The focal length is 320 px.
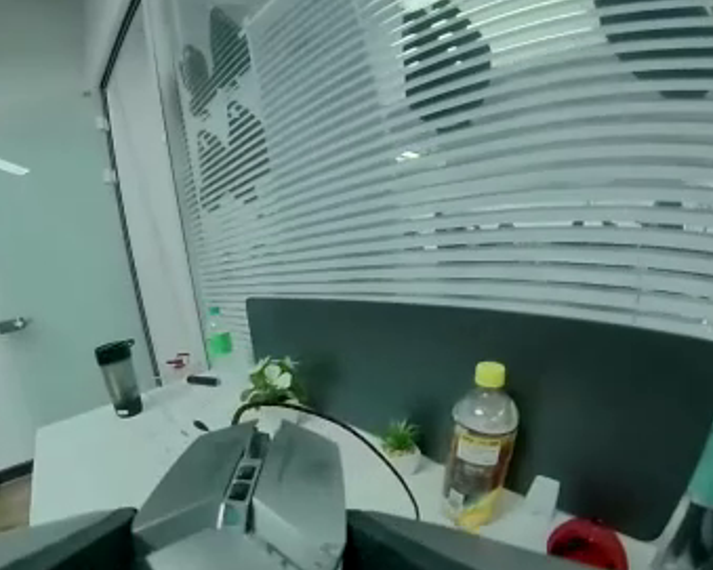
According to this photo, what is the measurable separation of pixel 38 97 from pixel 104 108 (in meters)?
0.419

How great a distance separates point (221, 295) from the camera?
35.96 inches

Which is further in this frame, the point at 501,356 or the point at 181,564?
the point at 501,356

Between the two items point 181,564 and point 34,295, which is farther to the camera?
point 34,295

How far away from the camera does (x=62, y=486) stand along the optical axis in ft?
1.042

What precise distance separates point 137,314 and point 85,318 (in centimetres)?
31.6

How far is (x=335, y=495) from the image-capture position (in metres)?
0.093

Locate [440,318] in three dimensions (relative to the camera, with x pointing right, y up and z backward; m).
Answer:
(0.109, -0.041, -0.427)

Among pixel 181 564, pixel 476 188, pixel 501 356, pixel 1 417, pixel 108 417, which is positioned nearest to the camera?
pixel 181 564

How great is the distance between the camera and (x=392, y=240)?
0.546 m

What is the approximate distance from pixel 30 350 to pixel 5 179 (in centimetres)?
101.5

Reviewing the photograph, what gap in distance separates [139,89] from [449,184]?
1.446 m

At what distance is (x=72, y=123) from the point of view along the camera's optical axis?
1308mm

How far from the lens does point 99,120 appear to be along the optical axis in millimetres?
1409

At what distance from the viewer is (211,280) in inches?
37.85

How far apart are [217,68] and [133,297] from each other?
53.85 inches

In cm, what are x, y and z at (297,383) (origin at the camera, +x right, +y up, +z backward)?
(-10.6, -18.8, -58.1)

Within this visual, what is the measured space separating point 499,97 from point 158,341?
184.4 centimetres

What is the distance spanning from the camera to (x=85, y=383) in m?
1.317

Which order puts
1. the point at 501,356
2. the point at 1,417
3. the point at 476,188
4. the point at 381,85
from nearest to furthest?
the point at 501,356, the point at 476,188, the point at 381,85, the point at 1,417

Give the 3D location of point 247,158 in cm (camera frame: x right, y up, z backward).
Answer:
(-25.6, 32.8, -76.4)

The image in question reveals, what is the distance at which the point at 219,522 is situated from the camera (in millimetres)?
71
